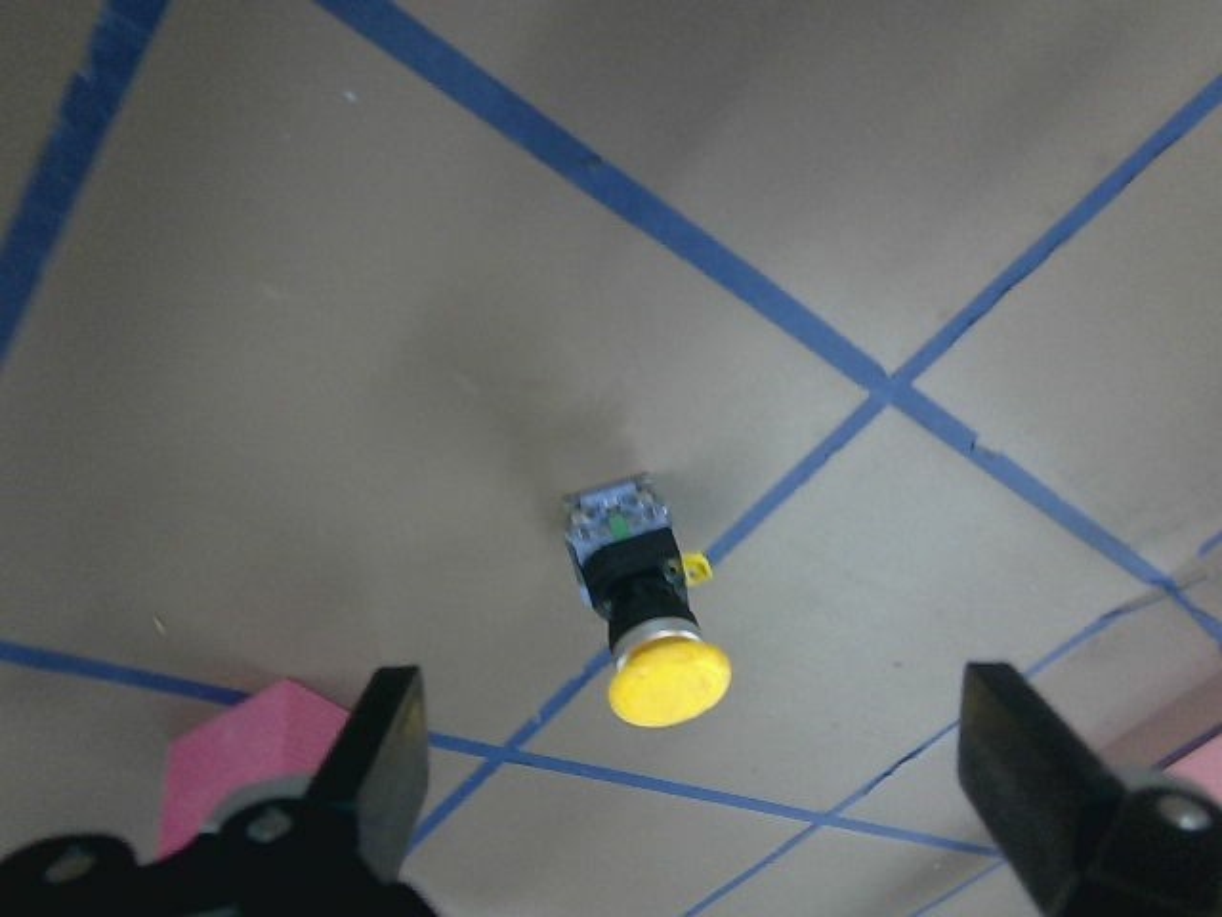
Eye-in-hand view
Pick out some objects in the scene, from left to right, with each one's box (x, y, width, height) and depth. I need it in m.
1. pink block: [160, 680, 188, 176]; 0.320 m
2. yellow push button switch: [609, 636, 122, 92]; 0.264 m

